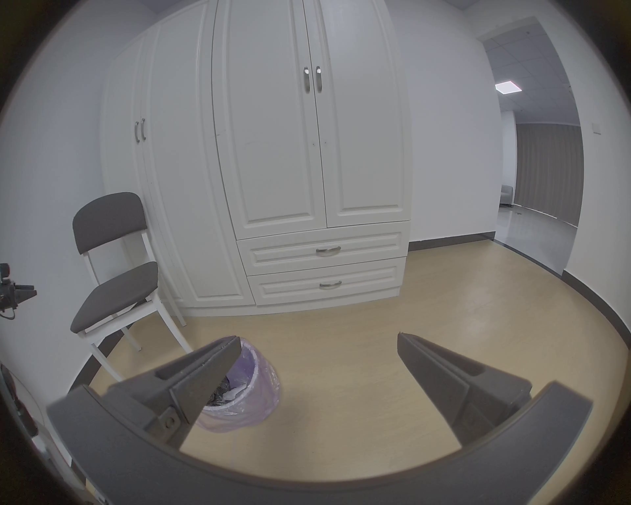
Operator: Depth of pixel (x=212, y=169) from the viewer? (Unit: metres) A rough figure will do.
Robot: 0.58 m
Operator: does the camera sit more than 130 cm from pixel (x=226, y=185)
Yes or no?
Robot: no
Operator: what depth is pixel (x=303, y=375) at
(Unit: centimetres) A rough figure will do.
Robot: 56 cm
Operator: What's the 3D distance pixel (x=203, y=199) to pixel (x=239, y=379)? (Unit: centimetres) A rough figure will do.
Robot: 68 cm
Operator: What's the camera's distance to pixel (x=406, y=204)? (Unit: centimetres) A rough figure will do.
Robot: 69 cm
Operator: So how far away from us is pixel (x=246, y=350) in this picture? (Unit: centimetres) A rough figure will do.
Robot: 43 cm
